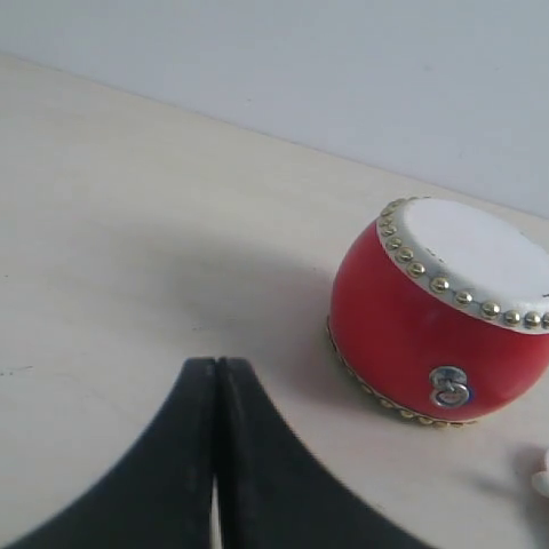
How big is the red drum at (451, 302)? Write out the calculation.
Actual size ≈ 13.9 cm
Endpoints: (378, 398), (511, 226)
Apparent size = √((511 − 378)² + (398 − 226)²) = 217 px
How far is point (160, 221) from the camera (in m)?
0.456
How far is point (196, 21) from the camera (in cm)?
58.5
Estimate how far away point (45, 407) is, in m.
0.296
